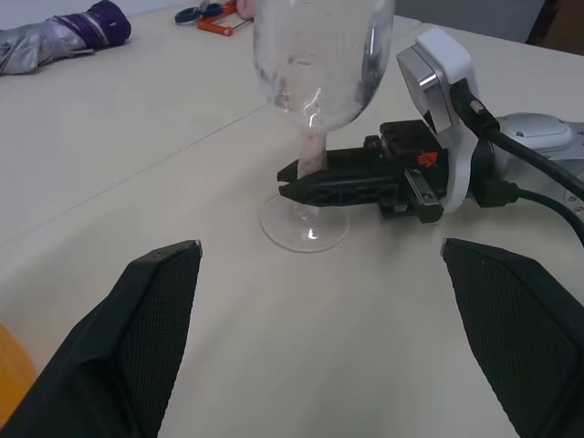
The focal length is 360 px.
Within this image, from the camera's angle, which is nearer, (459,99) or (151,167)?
(459,99)

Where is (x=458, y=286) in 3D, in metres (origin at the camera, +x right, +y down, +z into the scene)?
(0.044, 0.017, 0.097)

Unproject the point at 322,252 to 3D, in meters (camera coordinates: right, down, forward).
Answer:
(0.020, 0.021, 0.248)

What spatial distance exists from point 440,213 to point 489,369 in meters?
0.139

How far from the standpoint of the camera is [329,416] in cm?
17.2

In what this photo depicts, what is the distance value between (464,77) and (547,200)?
0.378 ft

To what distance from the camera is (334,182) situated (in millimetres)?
236

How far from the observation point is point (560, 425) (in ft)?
0.202

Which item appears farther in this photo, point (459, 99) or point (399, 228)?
point (399, 228)

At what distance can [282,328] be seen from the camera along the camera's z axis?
206 millimetres

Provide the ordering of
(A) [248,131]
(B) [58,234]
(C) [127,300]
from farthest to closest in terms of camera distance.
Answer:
(A) [248,131], (B) [58,234], (C) [127,300]

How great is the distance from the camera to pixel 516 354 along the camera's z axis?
71mm

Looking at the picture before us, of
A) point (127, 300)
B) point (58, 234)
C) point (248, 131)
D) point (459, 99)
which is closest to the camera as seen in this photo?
point (127, 300)

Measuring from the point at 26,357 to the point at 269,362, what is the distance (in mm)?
127

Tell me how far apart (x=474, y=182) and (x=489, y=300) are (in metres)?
0.174

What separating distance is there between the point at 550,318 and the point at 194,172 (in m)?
0.286

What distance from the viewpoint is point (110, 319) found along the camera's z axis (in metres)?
0.063

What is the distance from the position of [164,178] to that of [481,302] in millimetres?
271

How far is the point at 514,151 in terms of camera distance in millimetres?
184

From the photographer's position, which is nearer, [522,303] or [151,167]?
[522,303]

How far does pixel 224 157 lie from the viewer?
0.328 metres

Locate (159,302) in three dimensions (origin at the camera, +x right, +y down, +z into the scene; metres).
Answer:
(-0.027, 0.016, 0.073)

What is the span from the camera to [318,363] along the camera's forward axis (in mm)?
191
